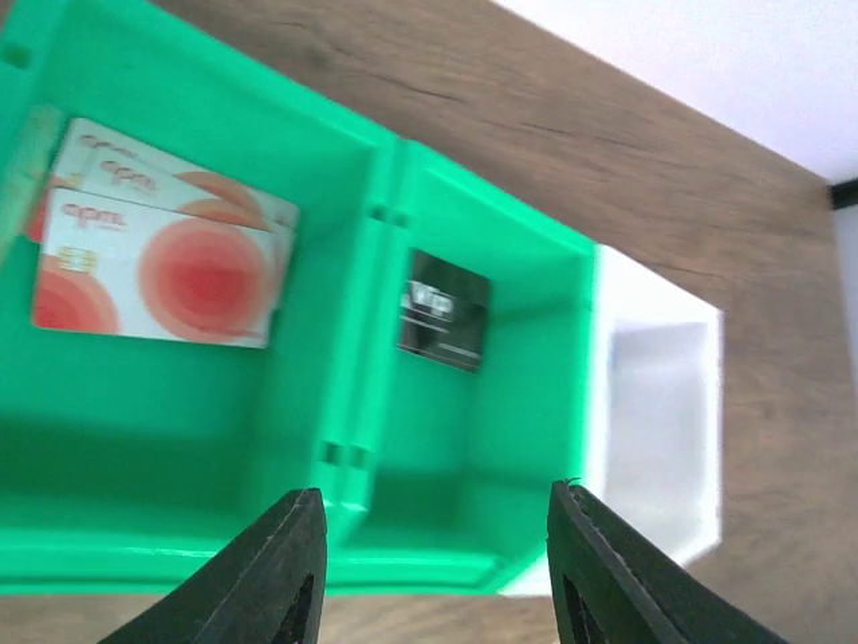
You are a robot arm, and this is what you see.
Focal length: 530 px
Operator: If the image were rotated a full 360 degrees, which side would the green bin @ x=144, y=448 be on, left or right?
Robot: left
Operator: If the picture stays fixed, which way must the frame move to put the green bin @ x=144, y=448 in the centre, left or right?
Robot: left
